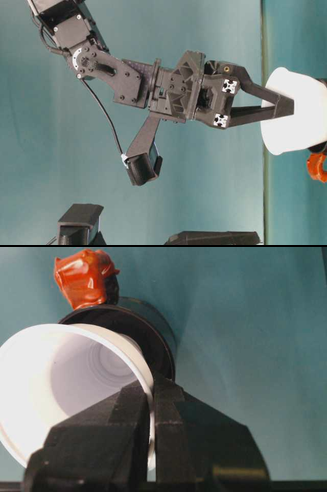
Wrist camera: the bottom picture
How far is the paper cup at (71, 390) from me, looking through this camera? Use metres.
Roughly 0.158 metres.
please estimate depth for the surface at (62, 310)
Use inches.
The surface at (62, 310) sits about 8.9 inches away.
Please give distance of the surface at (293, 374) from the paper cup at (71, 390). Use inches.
My estimate is 6.2 inches.
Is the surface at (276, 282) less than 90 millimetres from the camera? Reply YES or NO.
NO
